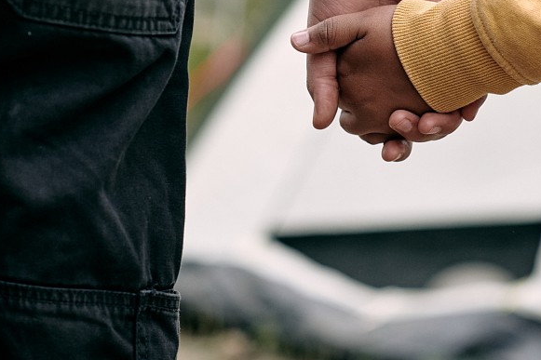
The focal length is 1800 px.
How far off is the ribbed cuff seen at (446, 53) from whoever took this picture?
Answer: approx. 115.4 cm
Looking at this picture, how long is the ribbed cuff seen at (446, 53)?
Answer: approx. 7.8 cm
